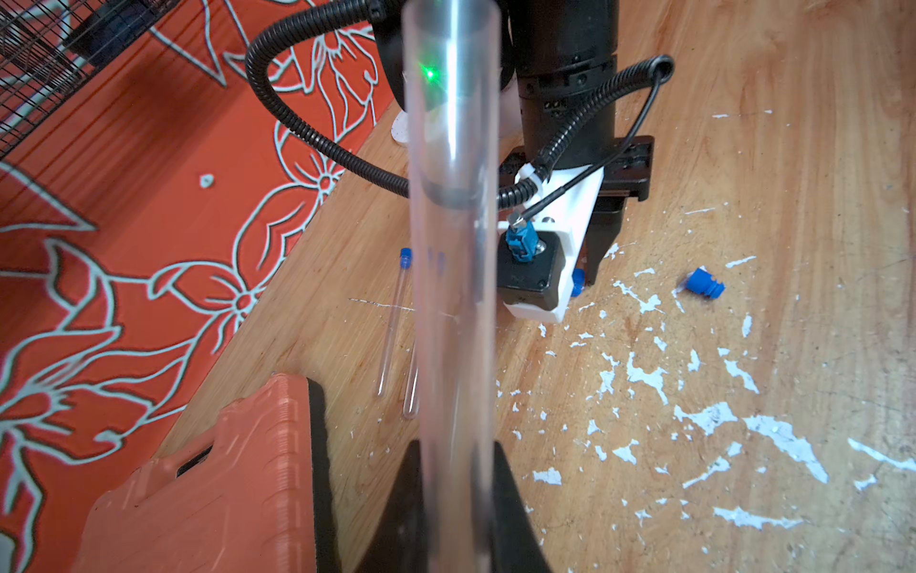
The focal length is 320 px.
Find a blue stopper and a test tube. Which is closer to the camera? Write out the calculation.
Blue stopper: at (701, 283), depth: about 22.7 cm
Test tube: at (386, 347), depth: about 34.1 cm
Depths: 22.7 < 34.1
Answer: blue stopper
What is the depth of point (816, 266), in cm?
21.2
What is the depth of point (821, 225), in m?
0.22
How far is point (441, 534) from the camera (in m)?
0.07
